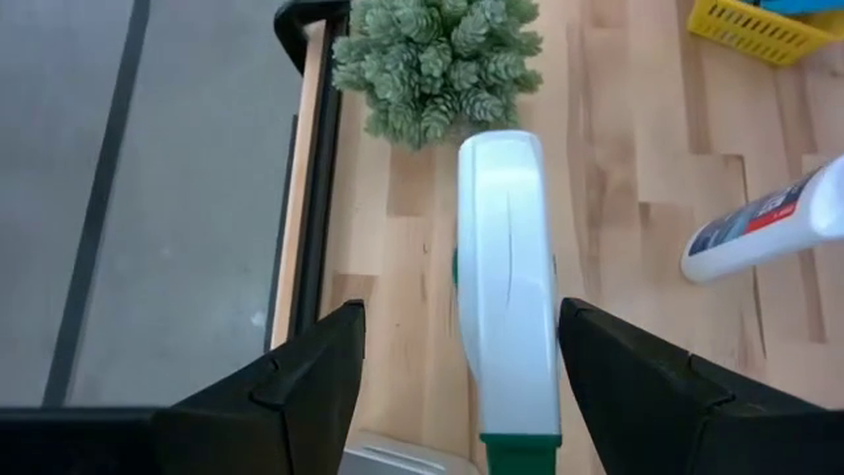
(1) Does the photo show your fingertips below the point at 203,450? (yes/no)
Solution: no
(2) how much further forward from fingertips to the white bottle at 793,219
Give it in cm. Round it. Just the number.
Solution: 12
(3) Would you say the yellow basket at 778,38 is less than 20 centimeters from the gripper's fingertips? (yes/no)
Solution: no
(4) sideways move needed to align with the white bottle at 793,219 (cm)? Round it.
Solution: right: 18
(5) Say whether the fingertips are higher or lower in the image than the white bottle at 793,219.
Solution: lower
